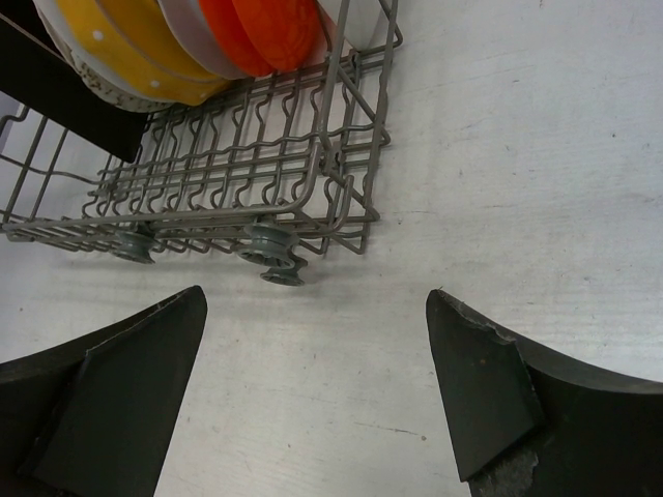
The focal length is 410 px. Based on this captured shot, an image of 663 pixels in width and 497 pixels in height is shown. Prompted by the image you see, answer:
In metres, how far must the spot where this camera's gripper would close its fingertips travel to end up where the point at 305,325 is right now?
0.137

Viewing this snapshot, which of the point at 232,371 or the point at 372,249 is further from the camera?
the point at 232,371

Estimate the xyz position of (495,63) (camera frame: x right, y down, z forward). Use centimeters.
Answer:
(10.9, -12.7, 26.7)

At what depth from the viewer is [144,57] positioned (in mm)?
299

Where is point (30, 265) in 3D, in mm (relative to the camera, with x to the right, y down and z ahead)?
(-389, 14, 518)

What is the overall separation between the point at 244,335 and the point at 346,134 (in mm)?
171

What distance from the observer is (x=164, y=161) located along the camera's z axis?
41.7 centimetres

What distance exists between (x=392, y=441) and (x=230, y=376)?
13.2 cm

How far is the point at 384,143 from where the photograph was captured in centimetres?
29.0

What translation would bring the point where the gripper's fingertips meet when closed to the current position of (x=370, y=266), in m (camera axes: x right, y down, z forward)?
(0.032, -0.009, 0.121)

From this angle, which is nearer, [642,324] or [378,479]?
[642,324]

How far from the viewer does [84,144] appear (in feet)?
1.765

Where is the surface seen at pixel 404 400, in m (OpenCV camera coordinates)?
(0.042, 0.084, 0.234)

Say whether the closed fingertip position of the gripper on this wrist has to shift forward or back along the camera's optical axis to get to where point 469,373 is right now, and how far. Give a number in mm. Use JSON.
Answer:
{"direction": "back", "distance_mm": 44}

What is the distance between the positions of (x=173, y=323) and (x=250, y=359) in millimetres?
186

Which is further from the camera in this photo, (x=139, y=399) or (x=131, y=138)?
(x=131, y=138)

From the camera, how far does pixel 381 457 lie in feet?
0.757

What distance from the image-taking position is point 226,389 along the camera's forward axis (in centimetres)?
30.1

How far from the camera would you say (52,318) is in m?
0.455

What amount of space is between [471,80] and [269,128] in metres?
0.171

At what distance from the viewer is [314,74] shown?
348 millimetres

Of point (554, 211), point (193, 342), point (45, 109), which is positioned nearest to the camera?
point (193, 342)

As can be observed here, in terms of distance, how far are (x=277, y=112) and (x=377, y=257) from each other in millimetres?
174

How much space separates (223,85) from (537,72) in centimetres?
26.1

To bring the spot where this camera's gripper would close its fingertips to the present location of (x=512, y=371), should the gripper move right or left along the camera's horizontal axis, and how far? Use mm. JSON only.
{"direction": "right", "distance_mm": 43}

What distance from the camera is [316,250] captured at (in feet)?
0.938

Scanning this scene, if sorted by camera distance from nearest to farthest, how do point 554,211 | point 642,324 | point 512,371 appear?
point 512,371
point 642,324
point 554,211
